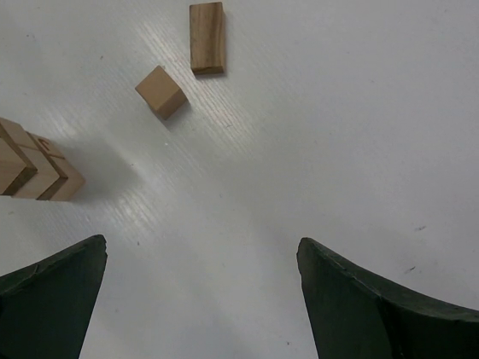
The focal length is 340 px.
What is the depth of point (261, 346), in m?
0.301
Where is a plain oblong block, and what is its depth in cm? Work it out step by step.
Location: (208, 53)
Endpoints: (191, 38), (225, 37)
Apparent size = √((225 - 191)² + (38 - 37)²) = 34 px
Actual size ≈ 3.1 cm
Depth = focal length · actual size / apparent size = 340 · 3.1 / 34 = 31.0 cm
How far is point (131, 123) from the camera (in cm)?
32.1
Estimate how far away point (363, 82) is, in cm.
29.3
